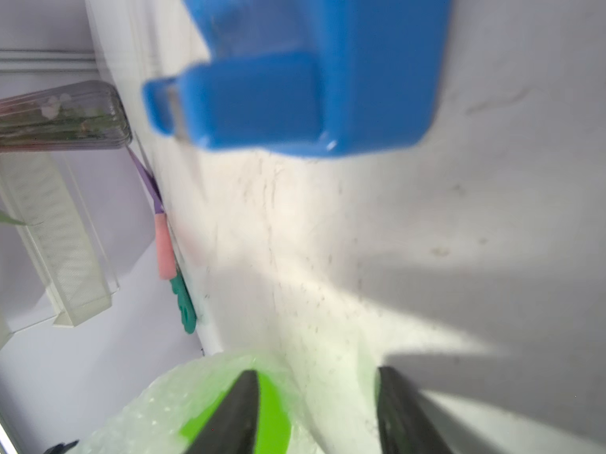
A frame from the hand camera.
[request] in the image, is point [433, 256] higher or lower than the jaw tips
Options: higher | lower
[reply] higher
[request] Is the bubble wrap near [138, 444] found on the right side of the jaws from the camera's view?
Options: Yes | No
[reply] No
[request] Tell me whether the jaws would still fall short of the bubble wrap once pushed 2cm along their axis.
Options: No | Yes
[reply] No
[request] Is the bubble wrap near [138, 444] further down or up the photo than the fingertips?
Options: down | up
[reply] down
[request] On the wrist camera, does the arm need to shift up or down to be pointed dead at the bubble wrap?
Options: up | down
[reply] down
